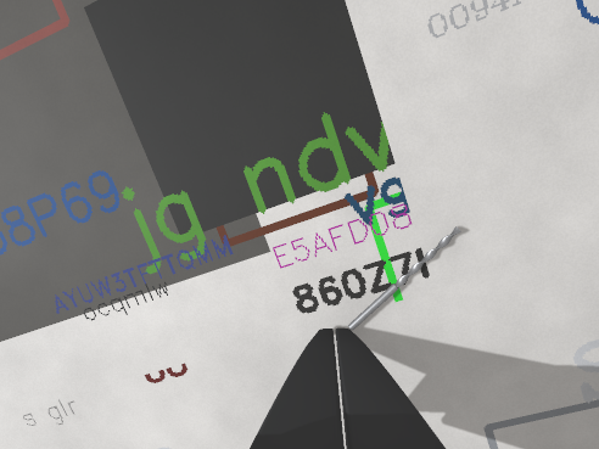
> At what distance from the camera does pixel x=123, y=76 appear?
14.8 cm.
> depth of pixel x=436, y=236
14.2 cm.
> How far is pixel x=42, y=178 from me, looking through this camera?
16.0 cm.
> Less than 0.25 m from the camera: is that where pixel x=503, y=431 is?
Yep.
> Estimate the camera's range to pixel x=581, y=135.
13.0 cm.
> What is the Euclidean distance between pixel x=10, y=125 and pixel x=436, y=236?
18.2 cm.
